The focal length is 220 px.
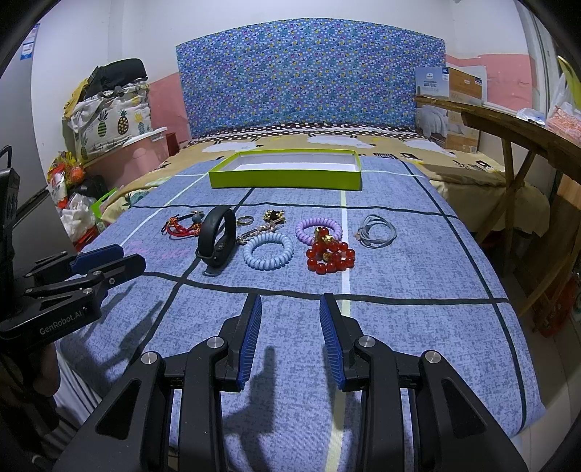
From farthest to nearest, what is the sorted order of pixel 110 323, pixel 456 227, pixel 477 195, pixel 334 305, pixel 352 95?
pixel 352 95 > pixel 477 195 > pixel 456 227 > pixel 110 323 > pixel 334 305

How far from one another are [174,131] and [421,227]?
1.796 m

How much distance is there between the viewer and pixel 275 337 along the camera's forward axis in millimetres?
154

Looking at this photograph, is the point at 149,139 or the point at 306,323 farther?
the point at 149,139

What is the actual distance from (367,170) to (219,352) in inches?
17.77

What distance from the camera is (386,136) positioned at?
3.788 ft

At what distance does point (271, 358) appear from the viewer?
140 millimetres

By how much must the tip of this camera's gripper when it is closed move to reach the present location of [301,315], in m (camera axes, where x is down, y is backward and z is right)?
(0.019, -0.038, 0.009)

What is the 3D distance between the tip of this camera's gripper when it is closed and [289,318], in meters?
0.043

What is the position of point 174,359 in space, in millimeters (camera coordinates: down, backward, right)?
(45, -71, -45)

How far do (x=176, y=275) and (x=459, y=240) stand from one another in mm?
338

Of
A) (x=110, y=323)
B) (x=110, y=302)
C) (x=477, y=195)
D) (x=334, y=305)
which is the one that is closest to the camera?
(x=334, y=305)

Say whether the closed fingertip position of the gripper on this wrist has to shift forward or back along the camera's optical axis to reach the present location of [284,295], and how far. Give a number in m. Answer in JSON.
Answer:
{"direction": "forward", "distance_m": 0.057}

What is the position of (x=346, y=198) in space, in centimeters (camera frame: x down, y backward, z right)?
(-6.9, -33.1, 8.9)

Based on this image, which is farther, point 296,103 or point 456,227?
point 296,103

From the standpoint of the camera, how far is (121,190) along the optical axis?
0.725 metres

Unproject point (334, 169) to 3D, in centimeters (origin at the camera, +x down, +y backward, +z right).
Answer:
(-15.5, -44.2, 9.5)

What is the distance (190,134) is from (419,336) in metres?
1.823

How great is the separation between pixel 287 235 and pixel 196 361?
0.671ft

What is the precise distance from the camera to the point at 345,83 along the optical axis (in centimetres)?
118.0

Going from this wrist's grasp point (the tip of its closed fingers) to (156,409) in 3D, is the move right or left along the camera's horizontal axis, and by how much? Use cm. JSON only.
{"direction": "left", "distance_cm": 4.2}

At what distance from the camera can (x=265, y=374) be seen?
0.130m

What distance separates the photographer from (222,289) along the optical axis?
0.195m

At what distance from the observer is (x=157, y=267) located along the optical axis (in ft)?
0.735

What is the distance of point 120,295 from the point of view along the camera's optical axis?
18.6 cm

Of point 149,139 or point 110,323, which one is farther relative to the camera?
point 149,139

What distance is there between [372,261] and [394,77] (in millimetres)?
1585
